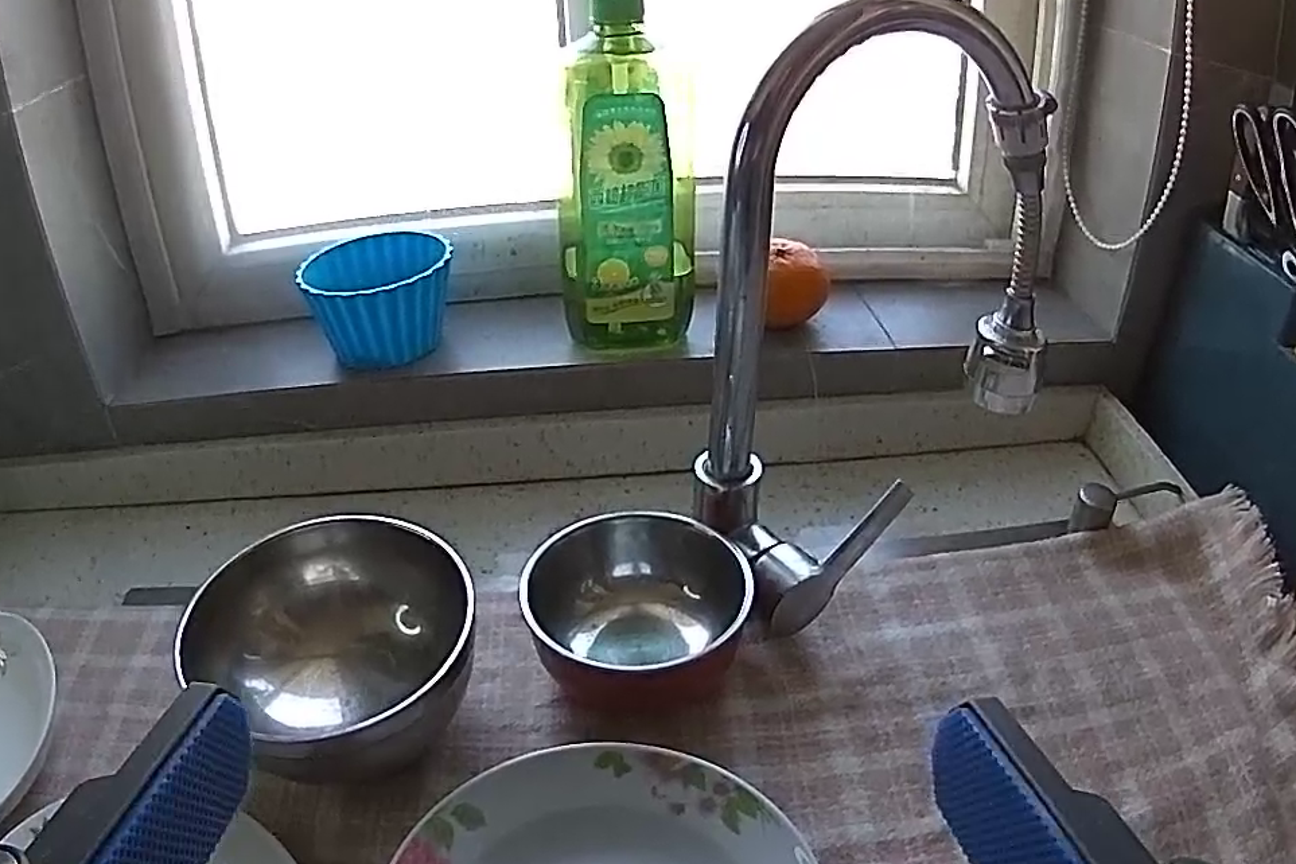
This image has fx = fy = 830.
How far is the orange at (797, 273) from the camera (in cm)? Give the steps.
True span ≈ 6.0 cm
Edge pixels: (797, 241), (797, 325)
Span in pixels = 325 - 241 = 84 px
Depth = focal length · true span / span in pixels = 830 · 6.0 / 84 = 59.3 cm
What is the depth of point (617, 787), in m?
0.34
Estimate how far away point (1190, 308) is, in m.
0.50
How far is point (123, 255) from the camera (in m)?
0.59
